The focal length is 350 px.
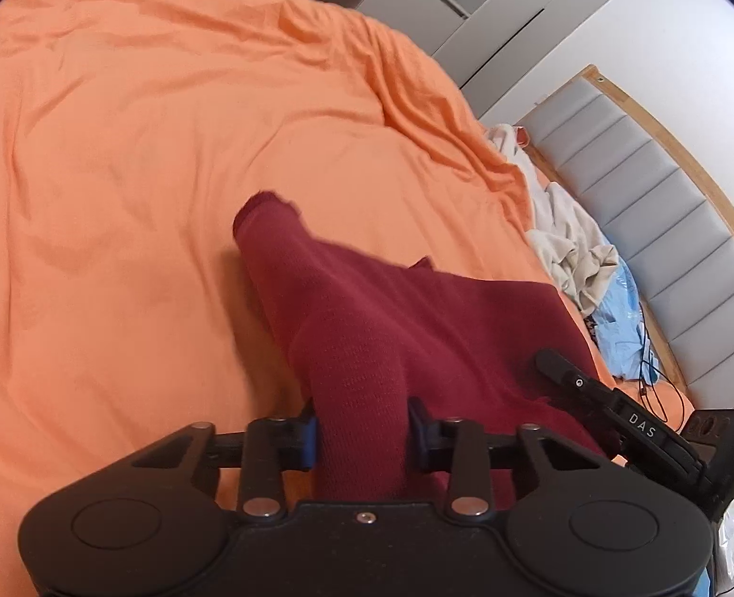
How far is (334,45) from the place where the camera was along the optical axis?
1.915 ft

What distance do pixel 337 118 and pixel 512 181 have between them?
0.493 metres

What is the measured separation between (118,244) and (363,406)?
0.622 feet

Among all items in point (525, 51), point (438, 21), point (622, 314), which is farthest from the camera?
point (525, 51)

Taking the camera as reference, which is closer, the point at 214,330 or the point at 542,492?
the point at 542,492

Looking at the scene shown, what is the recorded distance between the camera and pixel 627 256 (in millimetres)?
1012

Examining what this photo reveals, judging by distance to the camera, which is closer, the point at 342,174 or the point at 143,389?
the point at 143,389

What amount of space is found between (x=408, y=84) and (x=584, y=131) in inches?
38.51

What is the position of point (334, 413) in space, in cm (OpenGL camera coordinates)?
(-1.1, -4.0, -12.0)

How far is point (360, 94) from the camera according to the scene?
0.624 metres

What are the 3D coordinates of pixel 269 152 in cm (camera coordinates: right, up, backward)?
(-10.1, 15.4, -34.3)

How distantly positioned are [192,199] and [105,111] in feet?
0.476

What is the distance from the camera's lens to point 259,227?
0.201 meters

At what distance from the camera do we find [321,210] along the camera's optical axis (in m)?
0.338

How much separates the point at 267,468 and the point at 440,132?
31.14 inches

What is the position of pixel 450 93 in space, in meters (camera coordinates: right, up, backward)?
(0.193, 0.481, -0.720)

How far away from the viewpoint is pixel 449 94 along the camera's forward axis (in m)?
0.717

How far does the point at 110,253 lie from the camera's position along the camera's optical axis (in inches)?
7.17

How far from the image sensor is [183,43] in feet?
1.224

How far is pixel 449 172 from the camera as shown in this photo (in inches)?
26.50

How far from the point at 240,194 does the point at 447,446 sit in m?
0.262

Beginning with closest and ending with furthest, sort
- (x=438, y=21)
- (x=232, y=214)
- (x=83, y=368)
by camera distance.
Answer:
(x=83, y=368) < (x=232, y=214) < (x=438, y=21)

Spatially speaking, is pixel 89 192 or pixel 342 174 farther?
pixel 342 174
